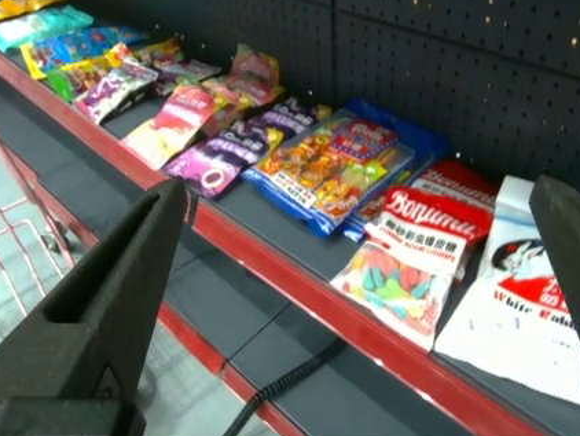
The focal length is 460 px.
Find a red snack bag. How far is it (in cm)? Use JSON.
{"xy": [428, 229], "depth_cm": 51.3}
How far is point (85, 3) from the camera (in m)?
1.183
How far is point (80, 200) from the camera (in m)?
1.255
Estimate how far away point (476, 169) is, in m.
0.667
